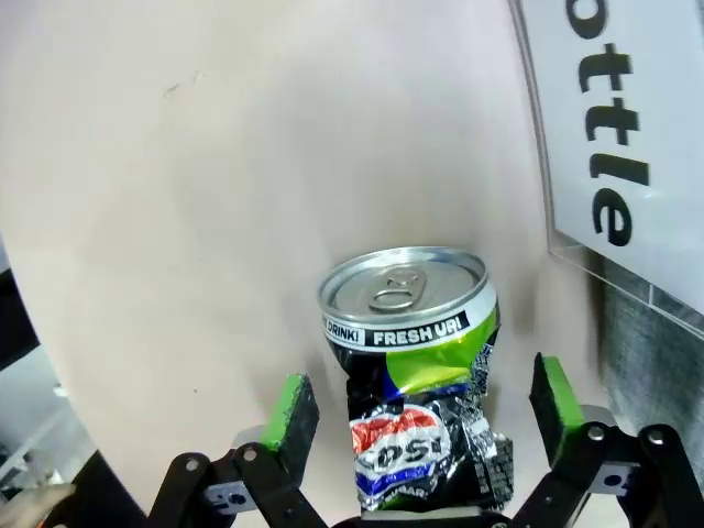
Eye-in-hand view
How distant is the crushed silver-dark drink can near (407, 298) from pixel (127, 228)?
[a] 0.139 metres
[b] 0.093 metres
a
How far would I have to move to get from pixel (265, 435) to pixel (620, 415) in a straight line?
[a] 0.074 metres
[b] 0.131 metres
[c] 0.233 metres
b
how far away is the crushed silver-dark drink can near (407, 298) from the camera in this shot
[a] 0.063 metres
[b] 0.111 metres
b
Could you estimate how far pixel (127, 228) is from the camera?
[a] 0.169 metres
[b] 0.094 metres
a
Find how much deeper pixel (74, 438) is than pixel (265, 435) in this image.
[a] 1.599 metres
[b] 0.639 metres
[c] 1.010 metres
a
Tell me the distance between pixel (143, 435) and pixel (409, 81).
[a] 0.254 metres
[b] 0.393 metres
a
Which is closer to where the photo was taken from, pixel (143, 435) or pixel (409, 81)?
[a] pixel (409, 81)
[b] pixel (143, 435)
a
